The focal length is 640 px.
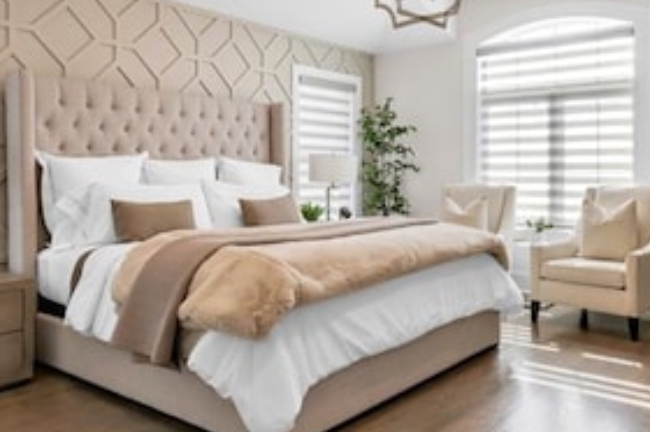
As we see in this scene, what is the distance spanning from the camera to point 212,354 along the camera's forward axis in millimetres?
2513

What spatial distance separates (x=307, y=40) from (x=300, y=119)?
0.74 m

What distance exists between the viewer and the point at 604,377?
11.1 feet

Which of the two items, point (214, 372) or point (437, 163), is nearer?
point (214, 372)

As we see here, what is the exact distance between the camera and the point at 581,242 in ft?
14.9

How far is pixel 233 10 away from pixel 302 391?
3.55 meters

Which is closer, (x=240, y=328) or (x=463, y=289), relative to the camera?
(x=240, y=328)

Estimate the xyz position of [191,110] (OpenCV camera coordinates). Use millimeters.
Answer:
(-984, -805, 4819)

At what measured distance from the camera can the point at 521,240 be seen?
576cm

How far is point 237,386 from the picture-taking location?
96.2 inches

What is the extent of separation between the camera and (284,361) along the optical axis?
2436 mm

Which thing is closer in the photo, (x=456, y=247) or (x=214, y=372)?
(x=214, y=372)

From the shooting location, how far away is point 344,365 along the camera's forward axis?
2.70m

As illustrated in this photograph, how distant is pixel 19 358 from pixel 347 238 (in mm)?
1777

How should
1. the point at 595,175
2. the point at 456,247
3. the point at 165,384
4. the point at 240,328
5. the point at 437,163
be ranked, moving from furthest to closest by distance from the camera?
the point at 437,163, the point at 595,175, the point at 456,247, the point at 165,384, the point at 240,328

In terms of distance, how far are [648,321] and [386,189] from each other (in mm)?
2714

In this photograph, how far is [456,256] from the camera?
11.3 feet

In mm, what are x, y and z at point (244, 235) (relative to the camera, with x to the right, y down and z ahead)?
(-371, 84, 3104)

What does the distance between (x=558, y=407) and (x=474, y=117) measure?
343 cm

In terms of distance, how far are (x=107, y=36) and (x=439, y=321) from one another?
2.94 meters

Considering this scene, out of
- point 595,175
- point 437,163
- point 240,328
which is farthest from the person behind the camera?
point 437,163

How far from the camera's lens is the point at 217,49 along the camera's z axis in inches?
201

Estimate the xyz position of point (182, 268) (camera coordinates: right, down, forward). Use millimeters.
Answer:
(-573, 204, 2689)
